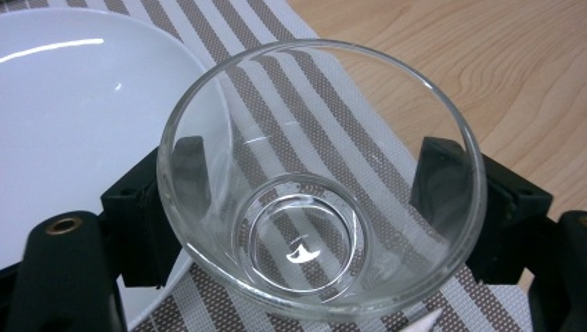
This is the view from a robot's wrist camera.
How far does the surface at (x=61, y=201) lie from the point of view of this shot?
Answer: about 155 mm
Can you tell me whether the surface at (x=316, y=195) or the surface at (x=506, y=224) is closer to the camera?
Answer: the surface at (x=506, y=224)
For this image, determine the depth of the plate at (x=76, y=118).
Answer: about 174 mm
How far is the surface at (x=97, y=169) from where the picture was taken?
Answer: about 163 mm
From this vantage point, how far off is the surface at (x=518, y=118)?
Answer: about 199 mm
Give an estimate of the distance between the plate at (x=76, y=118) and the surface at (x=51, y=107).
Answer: about 17 mm
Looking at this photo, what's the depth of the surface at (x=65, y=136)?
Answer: about 169 mm
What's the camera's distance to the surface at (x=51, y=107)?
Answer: about 175 mm
